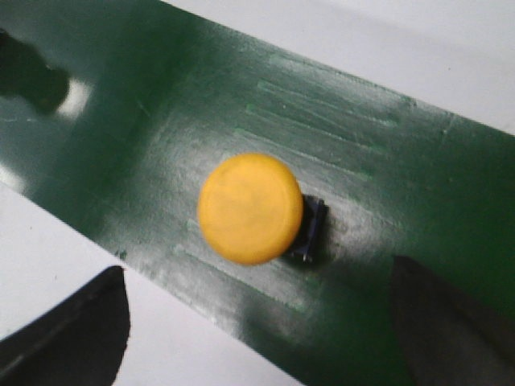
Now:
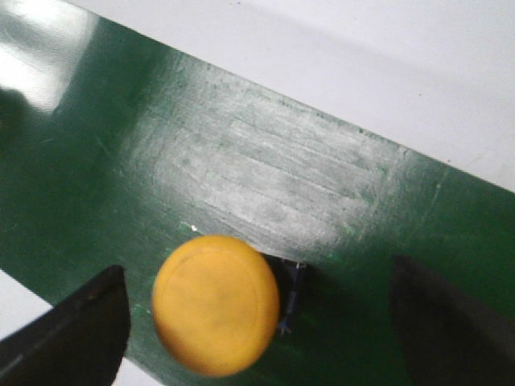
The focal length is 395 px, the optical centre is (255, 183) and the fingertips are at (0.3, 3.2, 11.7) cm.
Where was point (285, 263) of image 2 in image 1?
[307, 197]
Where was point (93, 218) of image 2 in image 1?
[136, 170]
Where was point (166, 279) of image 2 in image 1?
[210, 188]
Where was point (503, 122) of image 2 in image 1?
out of view
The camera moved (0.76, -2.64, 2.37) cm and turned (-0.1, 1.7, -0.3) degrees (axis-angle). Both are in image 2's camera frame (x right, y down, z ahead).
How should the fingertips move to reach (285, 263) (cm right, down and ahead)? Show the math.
In image 1: (307, 197)
Lens distortion: small
With the camera's turn undone = (307, 197) rotated by (0.1, -1.7, 0.3) degrees = (295, 197)
Parallax in y = 197 - 263 = -66 px
Pixels from centre = 197 - 183 = 14 px
Depth = (focal length * move down - pixels from centre * move ahead) / parallax = (395 * (-2.64) - 14 * 2.37) / (-66) = (-1042.8 - 33.18) / (-66) = -1075.98 / (-66) = 16.3 cm
Right of the camera = (x - centre x) * depth / focal length = (285 - 255) * 16.3 / 395 = 1.2 cm
Down from the camera = (y - centre y) * depth / focal length = (263 - 183) * 16.3 / 395 = 3.3 cm
From the fingertips = (right, down, depth) - fingertips = (1.2, 3.3, 16.3) - (0.3, 3.2, 11.7) = (0.9, 0.1, 4.6) cm
Would the fingertips close on that exact spot? no
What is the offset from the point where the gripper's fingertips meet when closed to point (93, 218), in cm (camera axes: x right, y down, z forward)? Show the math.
In image 1: (136, 170)
Lens distortion: small
With the camera's turn undone = (136, 170) rotated by (0.1, -1.7, 0.3) degrees = (123, 169)
Parallax in y = 169 - 218 = -49 px
Pixels from centre = 169 - 183 = -14 px
Depth = (focal length * move down - pixels from centre * move ahead) / parallax = (395 * (-2.64) - (-14) * 2.37) / (-49) = (-1042.8 - (-33.18)) / (-49) = -1009.62 / (-49) = 20.6 cm
Right of the camera ~ -8.3 cm
Down from the camera ~ 1.8 cm
From the fingertips = (right, down, depth) - fingertips = (-8.3, 1.8, 20.6) - (0.3, 3.2, 11.7) = (-8.6, -1.4, 8.9) cm
Would the fingertips close on that exact spot? no
